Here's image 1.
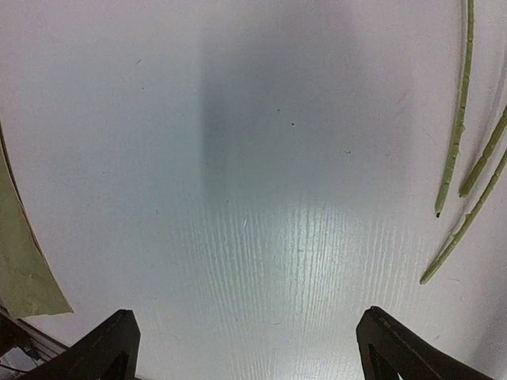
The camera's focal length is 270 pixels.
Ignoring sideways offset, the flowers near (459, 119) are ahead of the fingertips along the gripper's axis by 9.1 centimeters.
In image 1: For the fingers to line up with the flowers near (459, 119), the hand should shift 14.4 centimeters right.
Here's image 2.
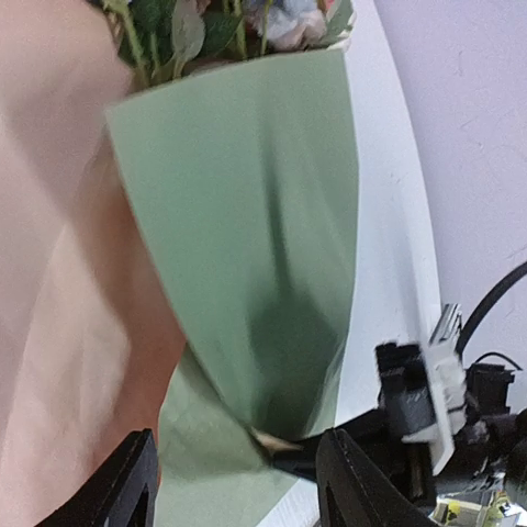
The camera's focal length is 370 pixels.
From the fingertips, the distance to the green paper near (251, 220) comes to 12.9 centimeters.
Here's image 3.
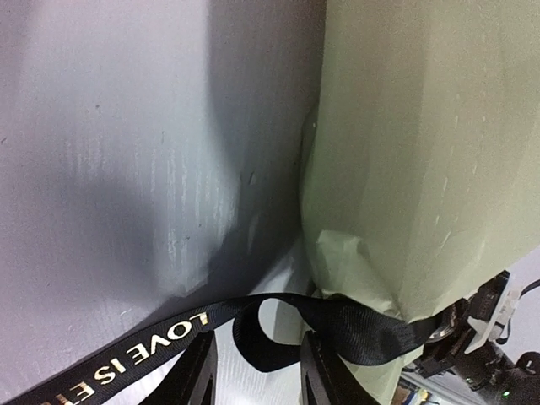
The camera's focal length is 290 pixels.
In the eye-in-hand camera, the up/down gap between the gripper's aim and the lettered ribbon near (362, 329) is 0.4 centimeters up.
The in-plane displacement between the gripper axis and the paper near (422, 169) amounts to 3.6 centimeters right and 6.8 centimeters up.
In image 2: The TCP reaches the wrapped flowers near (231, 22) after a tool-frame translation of 0.7 centimeters left, 12.9 centimeters up and 16.7 centimeters forward.
